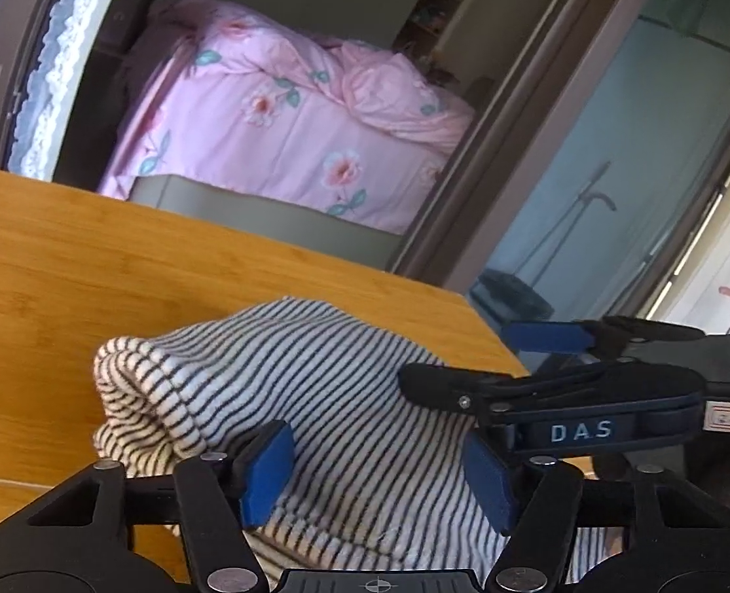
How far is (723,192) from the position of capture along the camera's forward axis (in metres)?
1.209

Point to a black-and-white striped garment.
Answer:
[310, 366]

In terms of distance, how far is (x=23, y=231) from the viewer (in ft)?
0.851

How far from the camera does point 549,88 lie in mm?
765

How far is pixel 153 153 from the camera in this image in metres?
1.059

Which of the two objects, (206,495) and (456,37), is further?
(456,37)

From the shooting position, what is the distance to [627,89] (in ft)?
4.641

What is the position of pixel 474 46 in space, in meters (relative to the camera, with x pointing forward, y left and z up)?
(3.199, -0.784, 1.831)

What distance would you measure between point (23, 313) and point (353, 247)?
1381mm

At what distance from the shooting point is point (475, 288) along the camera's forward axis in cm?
139.0

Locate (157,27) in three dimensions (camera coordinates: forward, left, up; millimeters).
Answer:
(1441, 735, 958)

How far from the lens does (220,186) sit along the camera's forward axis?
1.233 m

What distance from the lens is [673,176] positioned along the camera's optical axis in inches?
51.21

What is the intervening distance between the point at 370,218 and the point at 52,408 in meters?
1.382

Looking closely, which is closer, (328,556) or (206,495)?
(206,495)

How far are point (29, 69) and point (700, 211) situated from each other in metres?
1.685

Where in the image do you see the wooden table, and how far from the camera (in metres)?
(15,281), 0.221 metres

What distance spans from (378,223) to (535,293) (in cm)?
54.0
